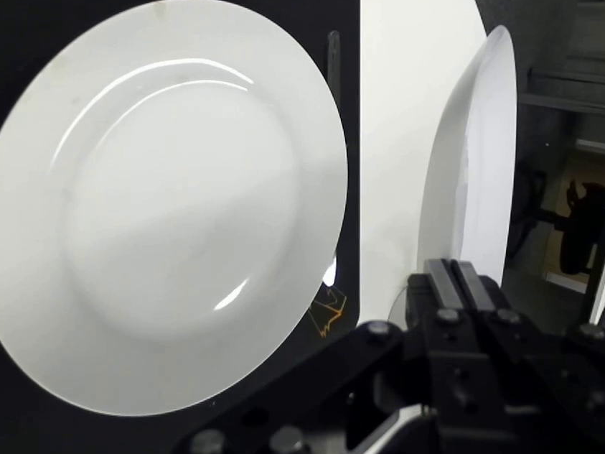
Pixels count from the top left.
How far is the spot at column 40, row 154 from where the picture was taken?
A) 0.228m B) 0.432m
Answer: A
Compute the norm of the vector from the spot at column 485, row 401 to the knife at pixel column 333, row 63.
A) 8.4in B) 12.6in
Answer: B
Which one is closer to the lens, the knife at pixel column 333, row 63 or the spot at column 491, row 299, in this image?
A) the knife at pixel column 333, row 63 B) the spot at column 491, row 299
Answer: B
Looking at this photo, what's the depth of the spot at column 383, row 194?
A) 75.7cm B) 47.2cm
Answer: B
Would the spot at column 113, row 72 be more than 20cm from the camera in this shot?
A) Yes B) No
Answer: A
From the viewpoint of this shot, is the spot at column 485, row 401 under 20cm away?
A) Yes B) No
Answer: A
